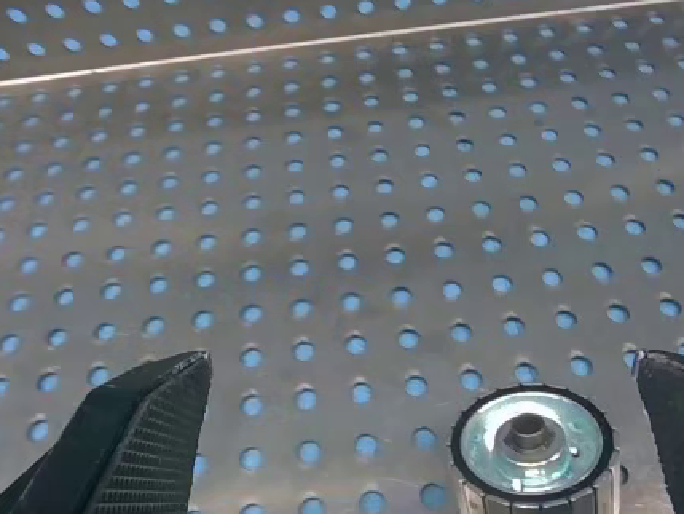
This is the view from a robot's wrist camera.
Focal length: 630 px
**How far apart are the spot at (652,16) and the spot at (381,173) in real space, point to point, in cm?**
15.2 cm

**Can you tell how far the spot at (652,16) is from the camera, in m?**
0.287 m

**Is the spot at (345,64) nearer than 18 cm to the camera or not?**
Nope

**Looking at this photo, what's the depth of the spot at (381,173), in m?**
0.242 m

